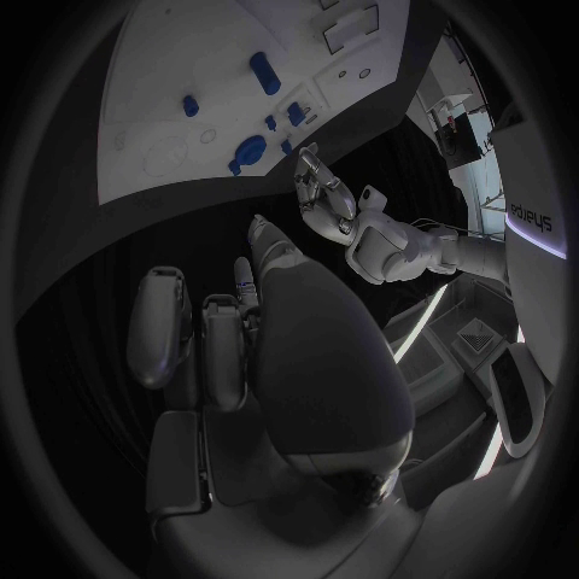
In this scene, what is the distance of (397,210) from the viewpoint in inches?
38.72

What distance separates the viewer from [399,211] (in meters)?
0.98

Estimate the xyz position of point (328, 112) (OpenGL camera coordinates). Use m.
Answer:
(0.088, 0.291, -0.251)

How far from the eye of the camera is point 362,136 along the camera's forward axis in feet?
1.55

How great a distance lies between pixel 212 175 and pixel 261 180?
0.21 metres

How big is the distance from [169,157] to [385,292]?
4.347ft

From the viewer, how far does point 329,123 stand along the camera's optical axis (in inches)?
12.05

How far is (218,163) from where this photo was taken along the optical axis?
245 millimetres

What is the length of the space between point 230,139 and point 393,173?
4.218ft

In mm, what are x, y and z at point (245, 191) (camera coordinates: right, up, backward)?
(-122, 238, -449)

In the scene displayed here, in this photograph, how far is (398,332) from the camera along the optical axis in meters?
2.06

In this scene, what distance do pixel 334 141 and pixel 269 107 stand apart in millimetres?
345

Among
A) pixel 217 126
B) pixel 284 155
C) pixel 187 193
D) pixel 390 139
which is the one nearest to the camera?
pixel 217 126

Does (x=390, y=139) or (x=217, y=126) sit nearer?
(x=217, y=126)

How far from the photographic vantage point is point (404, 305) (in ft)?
3.73

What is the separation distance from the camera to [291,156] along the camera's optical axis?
39.6cm

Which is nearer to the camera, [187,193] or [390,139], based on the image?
[187,193]

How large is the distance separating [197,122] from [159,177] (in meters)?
0.09

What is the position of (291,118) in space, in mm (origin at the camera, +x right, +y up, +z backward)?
(8, 210, -196)

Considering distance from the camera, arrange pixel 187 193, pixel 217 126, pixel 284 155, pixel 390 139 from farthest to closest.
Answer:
pixel 390 139, pixel 284 155, pixel 187 193, pixel 217 126

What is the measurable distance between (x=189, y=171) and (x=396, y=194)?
1311mm

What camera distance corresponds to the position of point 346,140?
451mm

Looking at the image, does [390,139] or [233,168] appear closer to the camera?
[233,168]
